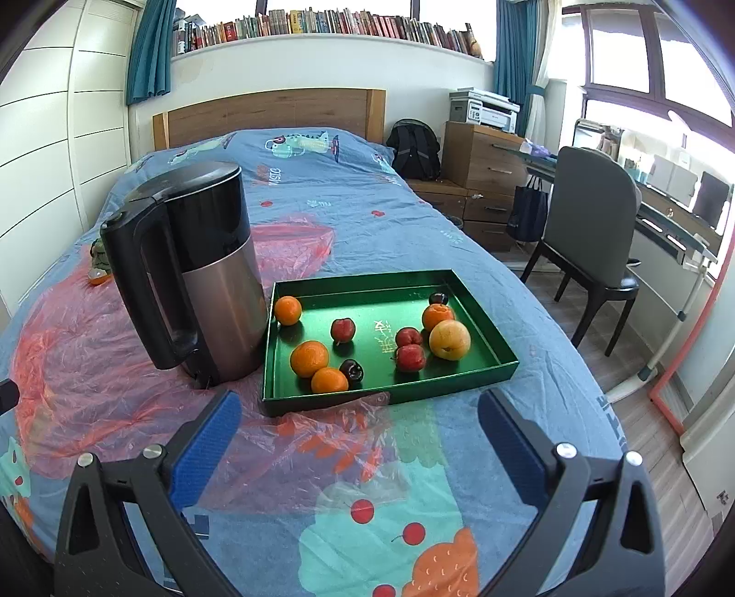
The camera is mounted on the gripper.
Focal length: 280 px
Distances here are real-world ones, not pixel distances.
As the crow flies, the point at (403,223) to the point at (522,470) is 0.73 m.
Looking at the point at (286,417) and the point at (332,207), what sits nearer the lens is the point at (286,417).
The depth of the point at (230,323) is 0.28 m.
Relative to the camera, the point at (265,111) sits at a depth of 1.38 m.
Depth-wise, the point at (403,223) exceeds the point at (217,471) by 0.53 m.
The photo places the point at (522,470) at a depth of 0.07 m.
